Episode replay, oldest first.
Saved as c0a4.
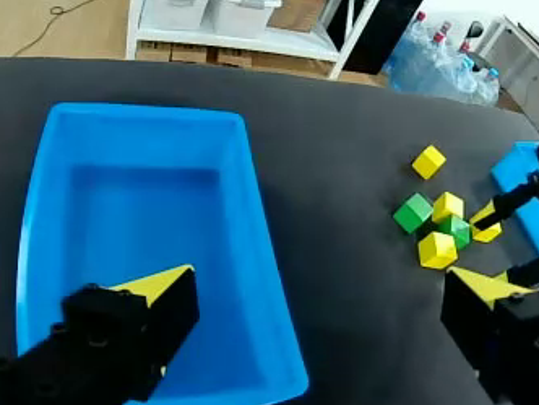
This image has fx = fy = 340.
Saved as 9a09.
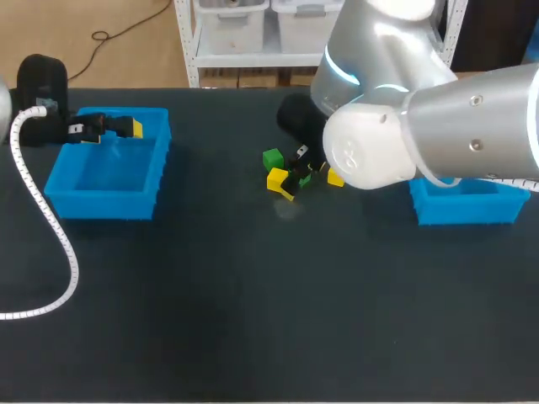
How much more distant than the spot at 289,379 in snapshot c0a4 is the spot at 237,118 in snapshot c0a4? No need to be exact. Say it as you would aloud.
Ten centimetres.
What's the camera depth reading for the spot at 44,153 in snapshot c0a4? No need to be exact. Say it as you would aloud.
Twenty-one centimetres.
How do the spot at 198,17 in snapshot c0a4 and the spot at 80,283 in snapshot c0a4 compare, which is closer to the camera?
The spot at 80,283 in snapshot c0a4.
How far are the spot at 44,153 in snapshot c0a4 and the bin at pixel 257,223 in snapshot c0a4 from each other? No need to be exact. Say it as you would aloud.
Seventeen centimetres.
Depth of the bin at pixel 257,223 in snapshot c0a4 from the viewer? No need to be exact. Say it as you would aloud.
Twenty-four centimetres.
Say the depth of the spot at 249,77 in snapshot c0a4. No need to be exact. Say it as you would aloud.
Forty-four centimetres.
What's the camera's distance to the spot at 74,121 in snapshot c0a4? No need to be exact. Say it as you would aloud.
Twenty-five centimetres.
